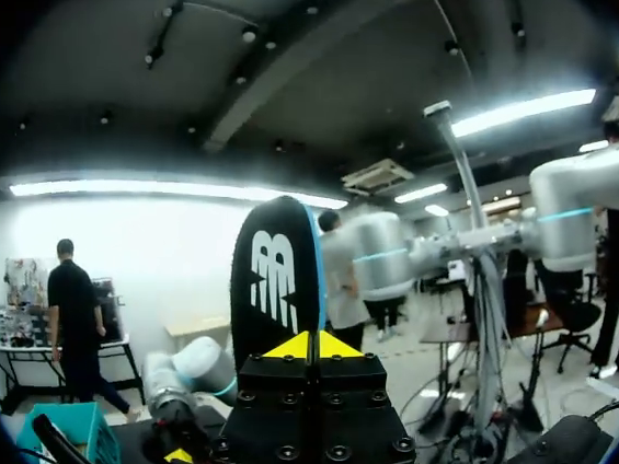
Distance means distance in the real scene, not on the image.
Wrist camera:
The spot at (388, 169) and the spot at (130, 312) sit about 13.7 feet from each other.
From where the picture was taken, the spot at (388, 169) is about 11.5 feet away.
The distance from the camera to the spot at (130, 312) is 6.6 feet.
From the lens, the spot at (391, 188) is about 15.4 feet away.
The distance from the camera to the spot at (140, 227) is 8.0 feet.
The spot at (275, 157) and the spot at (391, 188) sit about 8.3 feet from each other.
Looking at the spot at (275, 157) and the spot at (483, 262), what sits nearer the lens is the spot at (483, 262).
